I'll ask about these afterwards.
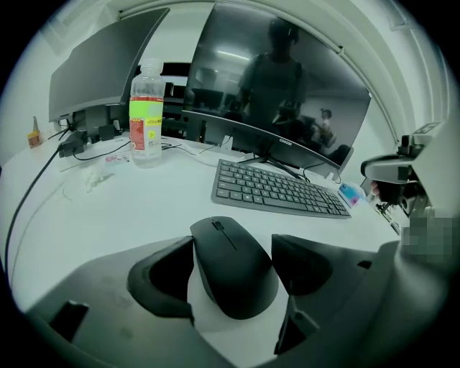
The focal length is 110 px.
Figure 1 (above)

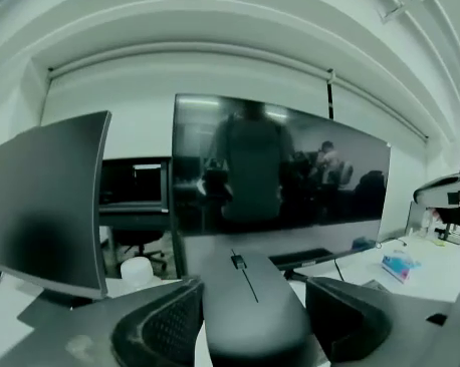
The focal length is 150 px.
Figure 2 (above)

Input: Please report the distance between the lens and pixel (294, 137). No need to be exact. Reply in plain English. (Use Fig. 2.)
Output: About 29 cm from the camera.
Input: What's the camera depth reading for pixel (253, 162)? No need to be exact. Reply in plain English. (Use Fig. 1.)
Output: Somewhere near 36 cm.
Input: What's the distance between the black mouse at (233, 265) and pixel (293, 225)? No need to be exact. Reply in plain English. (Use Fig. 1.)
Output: Just about 13 cm.
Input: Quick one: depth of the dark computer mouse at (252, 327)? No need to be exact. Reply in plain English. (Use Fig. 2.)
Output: Its depth is about 5 cm.
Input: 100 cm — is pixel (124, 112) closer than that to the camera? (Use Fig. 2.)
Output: yep
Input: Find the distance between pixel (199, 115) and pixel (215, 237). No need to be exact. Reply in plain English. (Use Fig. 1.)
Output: 28 cm
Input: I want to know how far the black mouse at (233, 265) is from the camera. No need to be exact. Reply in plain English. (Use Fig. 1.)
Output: It's 8 cm away.
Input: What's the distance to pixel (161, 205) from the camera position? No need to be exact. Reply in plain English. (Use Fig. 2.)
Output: About 70 cm from the camera.
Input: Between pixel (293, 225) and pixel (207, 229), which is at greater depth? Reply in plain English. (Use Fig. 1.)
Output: Looks like pixel (293, 225).
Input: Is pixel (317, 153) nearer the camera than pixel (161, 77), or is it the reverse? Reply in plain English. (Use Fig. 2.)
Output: Pixel (317, 153) is in front.
